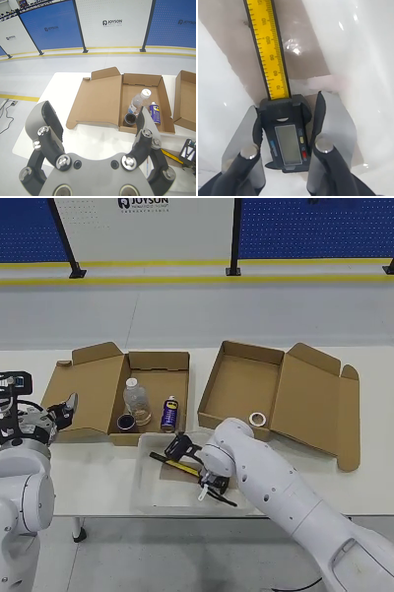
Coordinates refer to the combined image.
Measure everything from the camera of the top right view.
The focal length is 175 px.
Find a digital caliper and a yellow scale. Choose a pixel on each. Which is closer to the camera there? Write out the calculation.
Digital caliper: pixel (288, 144), depth ≈ 12.8 cm
Yellow scale: pixel (260, 9), depth ≈ 9.2 cm
Compare the depths: 9.2 < 12.8
Closer to the camera: yellow scale
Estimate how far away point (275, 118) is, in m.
0.12
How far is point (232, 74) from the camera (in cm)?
11.9
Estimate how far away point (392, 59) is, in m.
0.12
